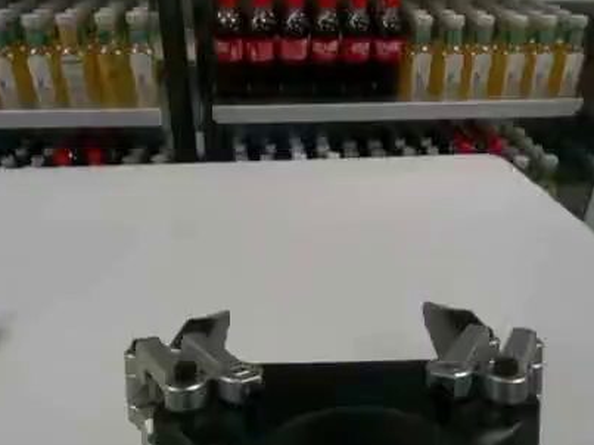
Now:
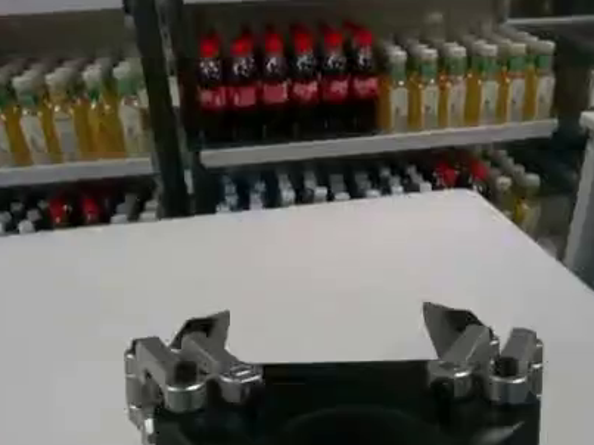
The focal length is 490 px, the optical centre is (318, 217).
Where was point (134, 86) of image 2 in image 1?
[148, 33]
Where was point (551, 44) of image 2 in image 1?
[584, 19]
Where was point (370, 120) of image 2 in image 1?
[390, 85]
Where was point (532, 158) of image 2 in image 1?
[552, 139]
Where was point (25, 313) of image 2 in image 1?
[26, 245]
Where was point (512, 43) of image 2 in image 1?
[542, 15]
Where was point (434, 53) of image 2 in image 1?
[460, 20]
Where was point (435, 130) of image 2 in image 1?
[456, 101]
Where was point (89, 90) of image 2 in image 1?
[100, 33]
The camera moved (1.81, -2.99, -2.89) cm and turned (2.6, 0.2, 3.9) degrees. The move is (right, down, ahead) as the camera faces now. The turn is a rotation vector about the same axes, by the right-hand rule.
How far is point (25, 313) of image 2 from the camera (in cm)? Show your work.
Same point in image 1: (26, 245)
Lens distortion: small
Corrected for the turn = (26, 245) rotated by (-2.6, -0.2, -3.9) degrees = (26, 287)
Disparity in y = 287 − 313 = -26 px
Pixels from centre = 287 − 217 = 70 px
Depth = (focal length × move down − pixels from centre × move ahead) / disparity = (490 × (-2.99) − 70 × (-2.89)) / (-26) = (-1465.1 − (-202.3)) / (-26) = -1262.8 / (-26) = 48.6 cm
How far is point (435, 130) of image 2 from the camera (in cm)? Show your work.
Same point in image 1: (456, 101)
Lens distortion: small
Corrected for the turn = (456, 101) rotated by (-2.6, -0.2, -3.9) degrees = (445, 115)
Disparity in y = 115 − 130 = -15 px
Pixels from centre = 115 − 217 = -102 px
Depth = (focal length × move down − pixels from centre × move ahead) / disparity = (490 × (-2.99) − (-102) × (-2.89)) / (-15) = (-1465.1 − 294.78) / (-15) = -1759.88 / (-15) = 117.3 cm
